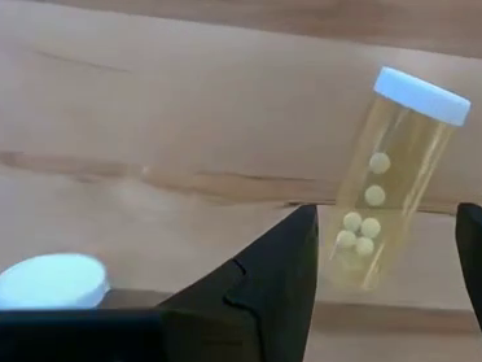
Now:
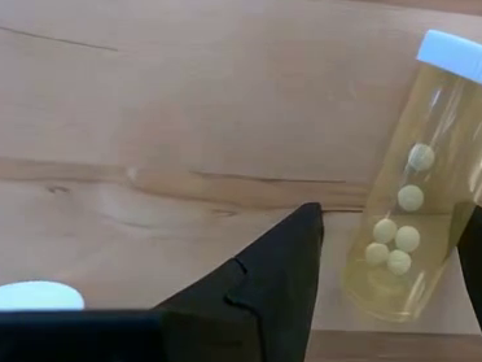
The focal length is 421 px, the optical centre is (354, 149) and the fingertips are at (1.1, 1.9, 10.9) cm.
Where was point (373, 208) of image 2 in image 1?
[342, 203]
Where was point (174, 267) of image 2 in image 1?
[181, 244]
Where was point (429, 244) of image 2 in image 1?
[387, 232]
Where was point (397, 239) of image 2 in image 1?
[362, 228]
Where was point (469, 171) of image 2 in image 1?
[415, 175]
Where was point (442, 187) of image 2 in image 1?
[396, 187]
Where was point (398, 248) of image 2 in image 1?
[364, 235]
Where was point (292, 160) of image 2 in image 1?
[274, 162]
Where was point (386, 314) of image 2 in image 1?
[350, 287]
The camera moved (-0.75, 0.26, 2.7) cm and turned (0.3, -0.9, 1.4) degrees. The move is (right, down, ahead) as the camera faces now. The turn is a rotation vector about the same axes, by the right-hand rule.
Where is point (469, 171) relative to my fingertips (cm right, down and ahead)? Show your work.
In image 1: (415, 175)
Lens distortion: small
Corrected for the turn = (415, 175) rotated by (-0.3, 0.9, -1.4) degrees = (422, 176)
Disparity in x = 422 - 469 = -47 px
Pixels from centre = 422 - 354 = 68 px
Depth = (focal length · move right - pixels from centre · move ahead) / disparity = (421 · (-0.75) - 68 · 2.7) / (-47) = (-315.75 - 183.6) / (-47) = -499.35 / (-47) = 10.6 cm
Right of the camera = (x - centre x) · depth / focal length = (469 - 354) · 10.6 / 421 = 2.9 cm
Down from the camera = (y - centre y) · depth / focal length = (171 - 149) · 10.6 / 421 = 0.6 cm
From the fingertips = (right, down, depth) - fingertips = (2.9, 0.6, 10.6) - (1.1, 1.9, 10.9) = (1.8, -1.3, -0.3) cm
Between the fingers? maybe
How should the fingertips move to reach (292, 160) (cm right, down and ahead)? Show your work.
In image 1: (274, 162)
Lens distortion: small
Corrected for the turn = (274, 162) rotated by (-0.3, 0.9, -1.4) degrees = (281, 166)
Disparity in x = 281 - 292 = -11 px
Pixels from centre = 281 - 354 = -73 px
Depth = (focal length · move right - pixels from centre · move ahead) / disparity = (421 · (-0.75) - (-73) · 2.7) / (-11) = (-315.75 - (-197.1)) / (-11) = -118.65 / (-11) = 10.8 cm
Right of the camera = (x - centre x) · depth / focal length = (292 - 354) · 10.8 / 421 = -1.6 cm
Down from the camera = (y - centre y) · depth / focal length = (160 - 149) · 10.8 / 421 = 0.3 cm
From the fingertips = (right, down, depth) - fingertips = (-1.6, 0.3, 10.8) - (1.1, 1.9, 10.9) = (-2.7, -1.6, -0.1) cm
Between the fingers? maybe
